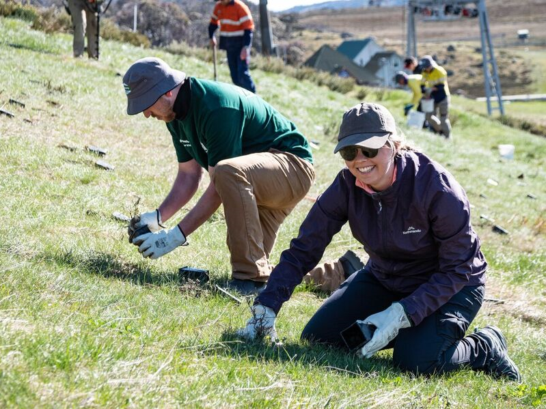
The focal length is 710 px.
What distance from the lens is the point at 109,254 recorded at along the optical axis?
483 centimetres

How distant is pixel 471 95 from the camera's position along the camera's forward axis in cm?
6495

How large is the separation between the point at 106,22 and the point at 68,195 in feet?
50.3

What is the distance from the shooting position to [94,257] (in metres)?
4.63

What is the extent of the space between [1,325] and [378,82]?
64909 mm

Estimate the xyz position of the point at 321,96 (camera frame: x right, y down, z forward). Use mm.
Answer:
(1214, -2702, 17672)

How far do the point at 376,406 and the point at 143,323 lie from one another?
1217 mm

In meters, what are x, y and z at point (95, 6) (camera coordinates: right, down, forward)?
(-3.02, -3.37, 11.99)

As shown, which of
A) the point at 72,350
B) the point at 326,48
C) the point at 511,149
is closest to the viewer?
the point at 72,350

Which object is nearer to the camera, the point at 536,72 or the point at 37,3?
the point at 37,3

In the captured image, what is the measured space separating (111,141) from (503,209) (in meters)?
5.67

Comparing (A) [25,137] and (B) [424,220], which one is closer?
(B) [424,220]

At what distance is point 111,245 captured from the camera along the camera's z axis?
5113 millimetres

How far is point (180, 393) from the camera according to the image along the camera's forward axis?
270cm

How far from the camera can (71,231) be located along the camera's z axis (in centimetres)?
517

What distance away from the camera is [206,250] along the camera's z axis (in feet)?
18.4

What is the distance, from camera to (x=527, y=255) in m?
7.67

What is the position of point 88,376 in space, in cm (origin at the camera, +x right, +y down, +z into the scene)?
(-68, 63, 260)

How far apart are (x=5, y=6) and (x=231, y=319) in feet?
43.7

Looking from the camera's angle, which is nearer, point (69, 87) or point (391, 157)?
point (391, 157)

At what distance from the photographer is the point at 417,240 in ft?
12.8

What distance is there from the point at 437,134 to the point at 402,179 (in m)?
14.6

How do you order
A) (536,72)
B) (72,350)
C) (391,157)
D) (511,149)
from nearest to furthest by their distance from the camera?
(72,350) → (391,157) → (511,149) → (536,72)
